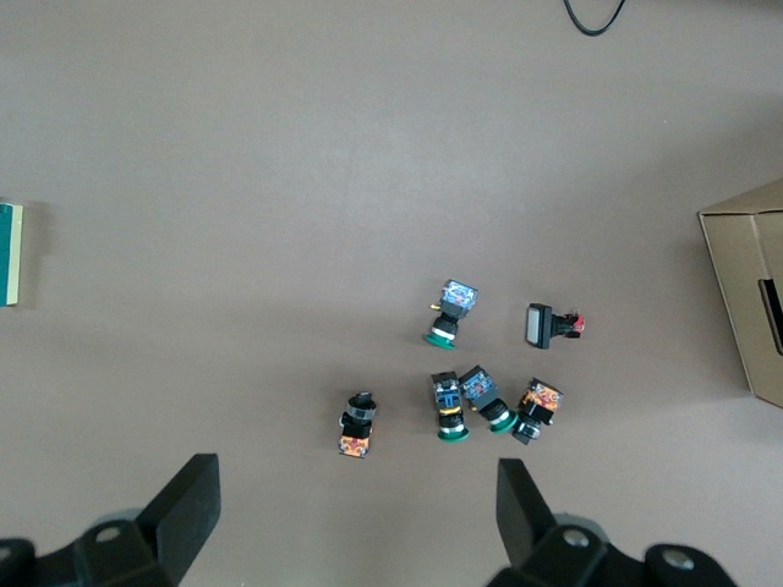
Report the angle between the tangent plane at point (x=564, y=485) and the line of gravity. approx. 90 degrees
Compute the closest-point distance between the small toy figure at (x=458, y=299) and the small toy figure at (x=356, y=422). approx. 9.6cm
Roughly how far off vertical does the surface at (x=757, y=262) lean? approx. 4 degrees
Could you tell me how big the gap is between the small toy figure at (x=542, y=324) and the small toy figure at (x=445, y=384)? approx. 9.5cm
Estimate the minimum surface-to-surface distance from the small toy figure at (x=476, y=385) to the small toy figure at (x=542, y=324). approx. 6.2cm
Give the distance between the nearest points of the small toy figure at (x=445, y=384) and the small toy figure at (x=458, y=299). approx. 3.4cm
